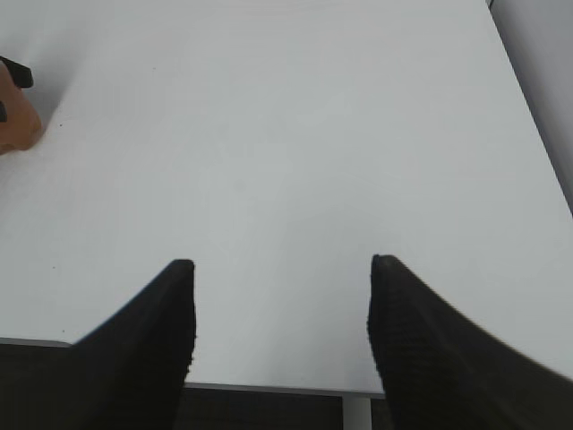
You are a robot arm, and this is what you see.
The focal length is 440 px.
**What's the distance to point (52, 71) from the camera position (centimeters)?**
around 52.7 centimeters

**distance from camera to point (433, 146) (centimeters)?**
around 46.6 centimeters

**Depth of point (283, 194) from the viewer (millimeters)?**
around 426 millimeters

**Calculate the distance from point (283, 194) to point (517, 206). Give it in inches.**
around 8.8 inches

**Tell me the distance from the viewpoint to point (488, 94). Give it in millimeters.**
around 515 millimeters

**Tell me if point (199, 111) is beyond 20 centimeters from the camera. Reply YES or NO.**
YES

